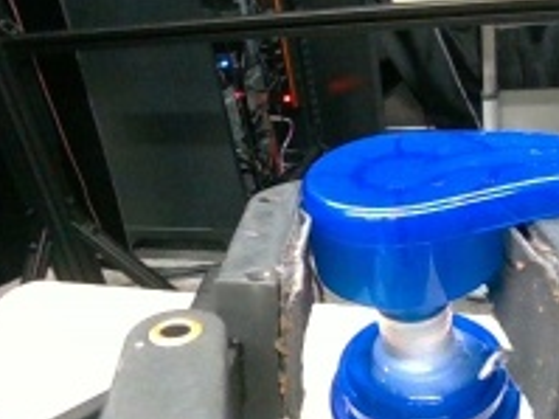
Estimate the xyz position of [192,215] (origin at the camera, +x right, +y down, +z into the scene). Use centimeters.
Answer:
(-23.8, 1.5, 175.6)

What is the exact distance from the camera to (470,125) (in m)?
1.97

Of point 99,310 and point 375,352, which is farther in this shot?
point 99,310

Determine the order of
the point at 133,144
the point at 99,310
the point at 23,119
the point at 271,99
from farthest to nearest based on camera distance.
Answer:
the point at 271,99, the point at 133,144, the point at 23,119, the point at 99,310

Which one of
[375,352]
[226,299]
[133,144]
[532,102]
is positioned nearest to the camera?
[226,299]

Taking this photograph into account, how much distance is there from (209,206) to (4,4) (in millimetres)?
693

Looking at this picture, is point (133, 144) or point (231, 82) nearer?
point (133, 144)

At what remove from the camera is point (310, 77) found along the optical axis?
2.00 metres

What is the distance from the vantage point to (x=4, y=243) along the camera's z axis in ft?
5.41

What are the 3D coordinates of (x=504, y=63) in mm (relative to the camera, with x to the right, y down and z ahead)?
(666, -433, 1735)

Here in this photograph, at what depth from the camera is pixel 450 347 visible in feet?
0.31

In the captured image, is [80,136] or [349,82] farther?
[349,82]

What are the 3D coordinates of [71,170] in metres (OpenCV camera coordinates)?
(-0.500, -0.097, 1.551)

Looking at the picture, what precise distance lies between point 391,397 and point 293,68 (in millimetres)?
1988

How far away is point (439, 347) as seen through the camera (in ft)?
0.30

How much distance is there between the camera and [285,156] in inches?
82.71

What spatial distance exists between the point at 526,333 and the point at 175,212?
170.9 centimetres

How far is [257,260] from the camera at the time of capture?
0.08 m

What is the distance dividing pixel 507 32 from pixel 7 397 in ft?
5.35

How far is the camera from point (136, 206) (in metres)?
1.76

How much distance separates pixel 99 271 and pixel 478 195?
164.2 cm

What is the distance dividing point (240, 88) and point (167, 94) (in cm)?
38.2

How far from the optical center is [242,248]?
0.08 metres
